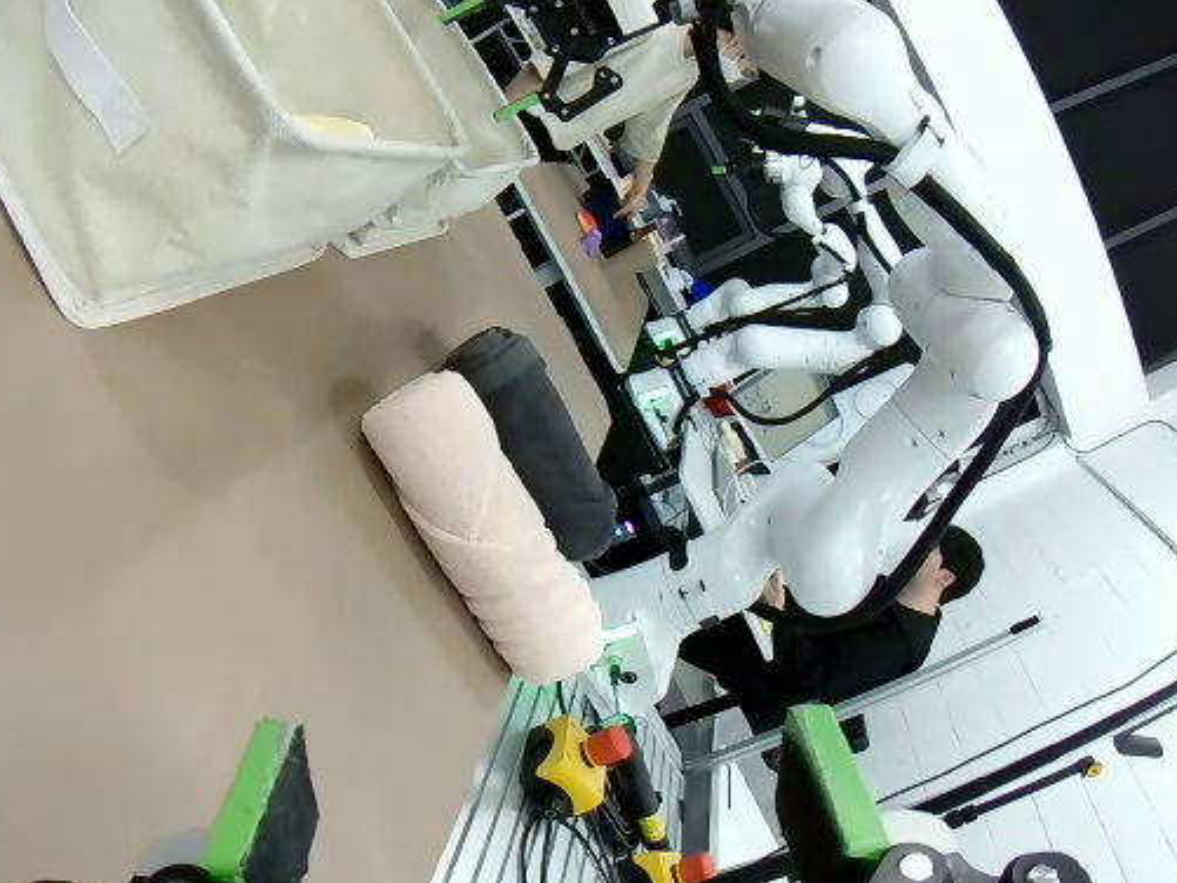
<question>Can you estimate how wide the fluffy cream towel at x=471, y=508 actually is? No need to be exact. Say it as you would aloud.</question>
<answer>Seven centimetres</answer>
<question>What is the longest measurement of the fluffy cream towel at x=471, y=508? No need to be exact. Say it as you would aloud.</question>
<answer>Twenty-one centimetres</answer>
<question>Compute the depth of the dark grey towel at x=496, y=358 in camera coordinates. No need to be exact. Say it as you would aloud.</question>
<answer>Sixty-six centimetres</answer>
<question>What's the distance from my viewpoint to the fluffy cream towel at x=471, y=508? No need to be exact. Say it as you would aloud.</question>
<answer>Fifty-two centimetres</answer>
